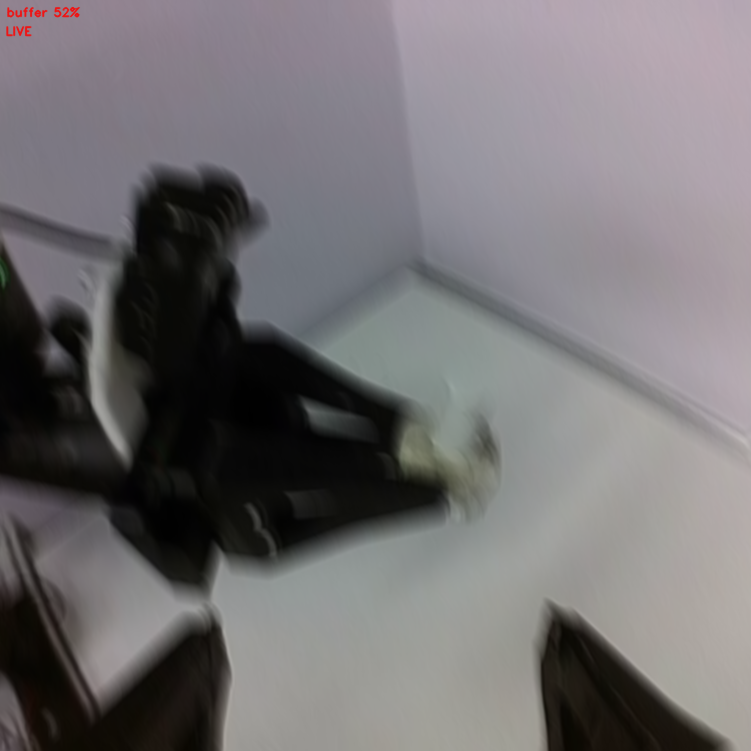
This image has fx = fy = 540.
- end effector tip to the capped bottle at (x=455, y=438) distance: 8.4cm
